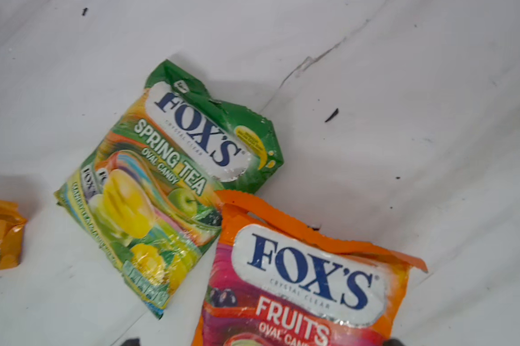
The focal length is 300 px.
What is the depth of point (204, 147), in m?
0.22
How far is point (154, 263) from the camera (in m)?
0.22
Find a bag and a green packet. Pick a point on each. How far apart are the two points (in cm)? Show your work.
Bag: pixel (303, 297), depth ≈ 17.2 cm
Green packet: pixel (187, 146), depth ≈ 22.0 cm
Difference in the image plane ≈ 11.7 cm
Depth difference = 22.0 − 17.2 = 4.8 cm
Distance = √(difference in the image plane² + depth difference²) = √(11.7² + 4.8²) = 12.6 cm
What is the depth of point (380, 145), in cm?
21.6
